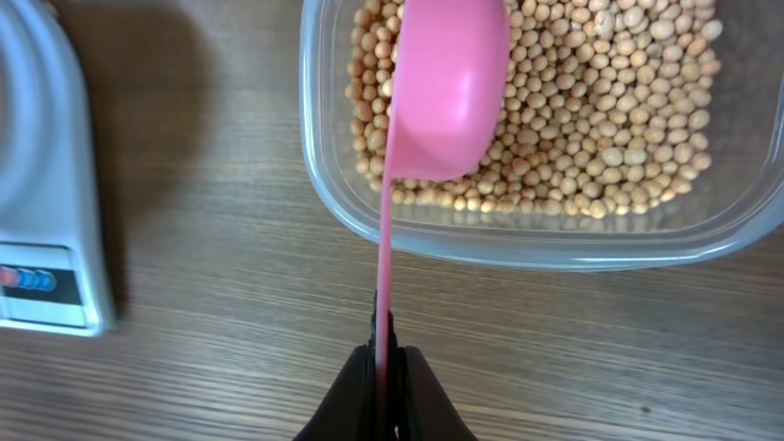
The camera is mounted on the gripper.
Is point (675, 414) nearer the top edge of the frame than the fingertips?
No
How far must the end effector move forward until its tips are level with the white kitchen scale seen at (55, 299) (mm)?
129 mm
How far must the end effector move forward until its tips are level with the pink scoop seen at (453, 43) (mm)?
54 mm
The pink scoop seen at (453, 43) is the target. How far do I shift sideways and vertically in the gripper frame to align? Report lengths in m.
Right: 0.019 m, up: 0.070 m
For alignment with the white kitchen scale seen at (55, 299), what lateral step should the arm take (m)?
Left: 0.208 m
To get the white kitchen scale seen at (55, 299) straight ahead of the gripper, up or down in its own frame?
Down
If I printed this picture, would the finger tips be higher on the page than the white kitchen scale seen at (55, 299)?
No
